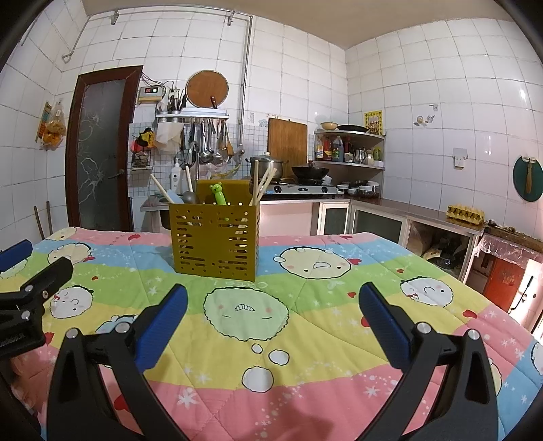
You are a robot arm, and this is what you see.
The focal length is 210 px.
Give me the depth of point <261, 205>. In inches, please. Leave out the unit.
53.3
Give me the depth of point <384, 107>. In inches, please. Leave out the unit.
68.8
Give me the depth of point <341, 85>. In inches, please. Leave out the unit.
82.0
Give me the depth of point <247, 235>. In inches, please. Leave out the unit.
13.2
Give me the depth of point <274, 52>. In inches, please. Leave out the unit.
63.9
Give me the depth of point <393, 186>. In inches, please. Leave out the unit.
72.4
